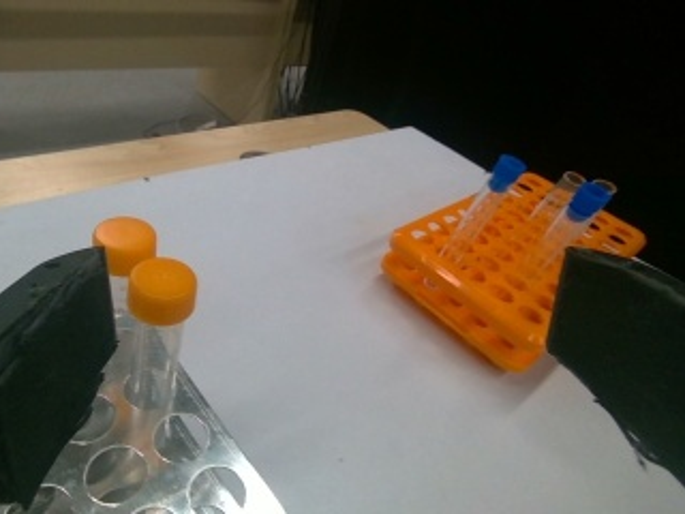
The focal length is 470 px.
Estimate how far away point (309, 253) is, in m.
0.38
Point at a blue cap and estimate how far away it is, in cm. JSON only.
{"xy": [510, 165], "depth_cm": 28.1}
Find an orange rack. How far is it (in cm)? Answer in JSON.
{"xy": [491, 305], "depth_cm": 29.6}
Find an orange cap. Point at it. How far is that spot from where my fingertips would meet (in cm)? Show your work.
Where the fingertips would meet: pixel (323, 265), depth: about 11.2 cm
Orange cap: pixel (163, 279), depth: about 14.2 cm
Ahead = object depth - fingertip depth = 14.2 - 11.2 = 3.0 cm
Right of the fingertips: about -4.6 cm
Down from the fingertips: about 0.5 cm
Straight-line distance = sqrt(ahead^2 + right^2 + down^2) = sqrt(3.0^2 + (-4.6)^2 + 0.5^2) = 5.5 cm
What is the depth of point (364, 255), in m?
0.39
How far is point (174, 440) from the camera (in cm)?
16.0
